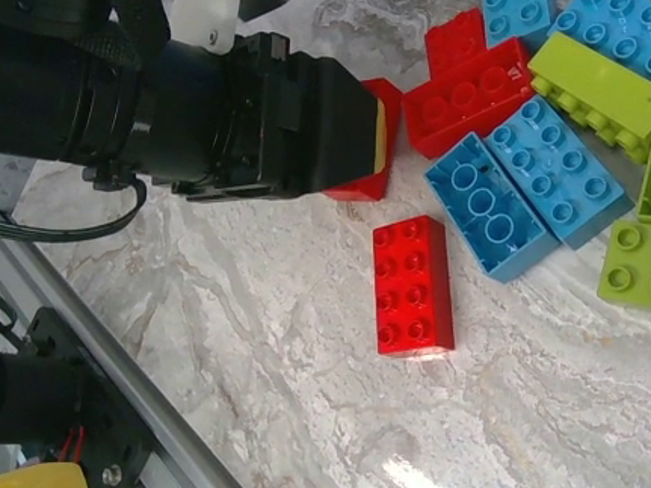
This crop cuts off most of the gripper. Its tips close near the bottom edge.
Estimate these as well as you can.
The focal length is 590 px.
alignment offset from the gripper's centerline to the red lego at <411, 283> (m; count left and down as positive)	-0.02, 0.06
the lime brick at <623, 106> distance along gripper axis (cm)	16
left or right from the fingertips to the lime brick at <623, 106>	right
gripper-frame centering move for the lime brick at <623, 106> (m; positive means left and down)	-0.10, -0.03
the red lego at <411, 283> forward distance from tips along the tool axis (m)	0.18
